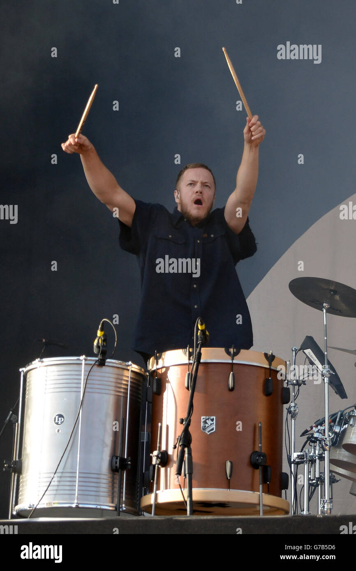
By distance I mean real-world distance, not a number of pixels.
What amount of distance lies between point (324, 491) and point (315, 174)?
237 cm

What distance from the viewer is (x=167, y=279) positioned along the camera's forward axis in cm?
810

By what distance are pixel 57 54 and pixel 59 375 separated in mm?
4070

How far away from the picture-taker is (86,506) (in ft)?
19.2

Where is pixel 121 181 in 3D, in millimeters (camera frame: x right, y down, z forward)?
(-366, -670, 9430)

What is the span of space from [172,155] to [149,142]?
0.61ft

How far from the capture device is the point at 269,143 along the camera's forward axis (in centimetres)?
961

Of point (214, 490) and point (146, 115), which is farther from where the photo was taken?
point (146, 115)

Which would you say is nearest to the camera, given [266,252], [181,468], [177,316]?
[181,468]

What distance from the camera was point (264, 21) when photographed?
32.5ft

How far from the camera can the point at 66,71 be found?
384 inches

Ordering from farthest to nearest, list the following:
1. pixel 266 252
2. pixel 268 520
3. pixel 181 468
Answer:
1. pixel 266 252
2. pixel 181 468
3. pixel 268 520

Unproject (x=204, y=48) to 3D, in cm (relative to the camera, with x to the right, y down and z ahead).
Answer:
(18, -160, 988)

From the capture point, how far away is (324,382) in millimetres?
7918

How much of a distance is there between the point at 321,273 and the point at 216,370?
3110 mm

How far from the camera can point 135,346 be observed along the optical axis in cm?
754

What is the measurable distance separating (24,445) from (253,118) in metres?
2.30

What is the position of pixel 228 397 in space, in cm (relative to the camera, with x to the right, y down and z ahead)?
(21, 46, 600)

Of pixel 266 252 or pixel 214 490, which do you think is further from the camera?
pixel 266 252

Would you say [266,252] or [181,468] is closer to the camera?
[181,468]

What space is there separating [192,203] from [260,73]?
1763mm

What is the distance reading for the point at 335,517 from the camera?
13.3 ft

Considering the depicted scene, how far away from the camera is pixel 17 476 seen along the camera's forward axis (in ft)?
20.7
